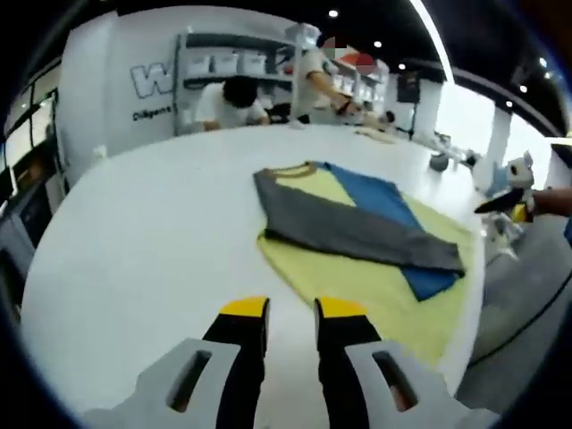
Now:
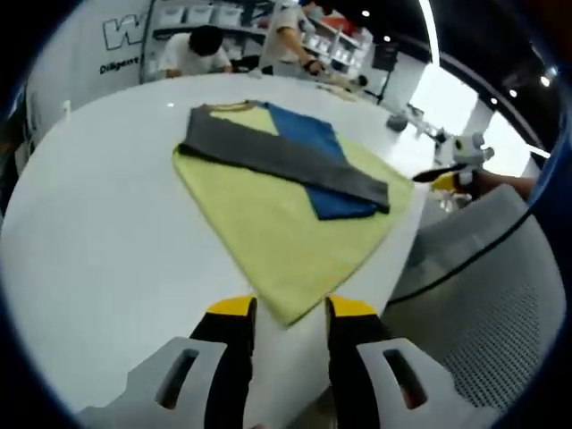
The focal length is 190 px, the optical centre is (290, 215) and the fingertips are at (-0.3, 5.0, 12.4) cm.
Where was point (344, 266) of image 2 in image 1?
[440, 343]
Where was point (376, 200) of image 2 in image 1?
[456, 268]
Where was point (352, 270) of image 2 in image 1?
[444, 344]
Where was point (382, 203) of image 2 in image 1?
[460, 269]
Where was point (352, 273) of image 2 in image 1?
[445, 347]
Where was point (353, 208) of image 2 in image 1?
[440, 283]
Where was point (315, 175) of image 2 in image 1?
[405, 254]
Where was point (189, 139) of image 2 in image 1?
[273, 222]
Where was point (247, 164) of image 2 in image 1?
[342, 250]
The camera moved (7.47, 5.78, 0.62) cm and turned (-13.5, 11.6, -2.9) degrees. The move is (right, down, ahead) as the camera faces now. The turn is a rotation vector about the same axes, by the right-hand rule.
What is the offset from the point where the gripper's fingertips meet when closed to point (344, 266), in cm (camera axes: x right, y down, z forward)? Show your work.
In image 1: (440, 343)
Lens distortion: too large to triangulate
Depth ≈ 17.2 cm
Right of the camera ≈ 5.2 cm
Down from the camera ≈ 4.9 cm
Offset = (right, down, depth) - fingertips = (5.2, 4.9, 17.2) - (-0.3, 5.0, 12.4) = (5.5, -0.1, 4.8) cm
Between the fingers? no
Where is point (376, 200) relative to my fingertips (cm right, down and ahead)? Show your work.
In image 1: (456, 268)
Lens distortion: too large to triangulate
Depth ≈ 25.1 cm
Right of the camera ≈ 12.3 cm
Down from the camera ≈ -2.1 cm
Offset = (right, down, depth) - fingertips = (12.3, -2.1, 25.1) - (-0.3, 5.0, 12.4) = (12.6, -7.1, 12.7) cm
Between the fingers? no
